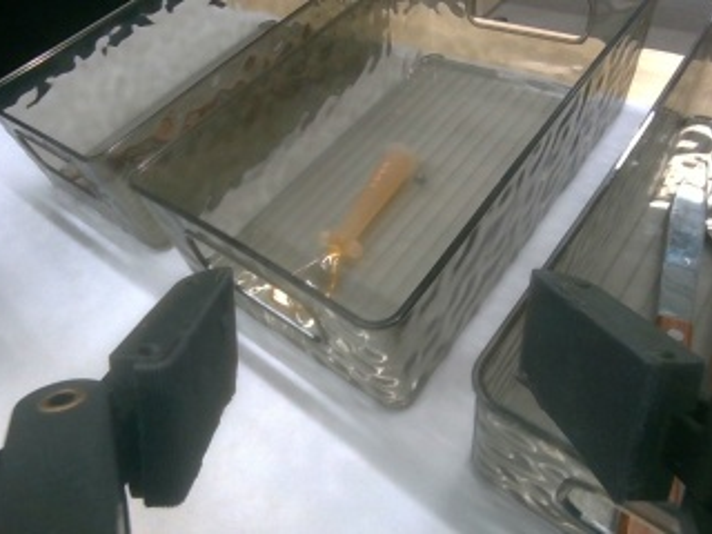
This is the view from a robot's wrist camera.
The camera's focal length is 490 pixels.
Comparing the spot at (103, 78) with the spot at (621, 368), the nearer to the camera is the spot at (621, 368).
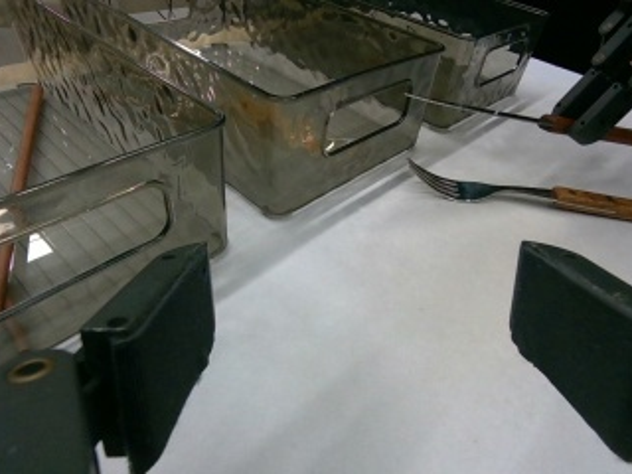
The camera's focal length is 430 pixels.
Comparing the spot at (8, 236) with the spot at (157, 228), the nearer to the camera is the spot at (8, 236).
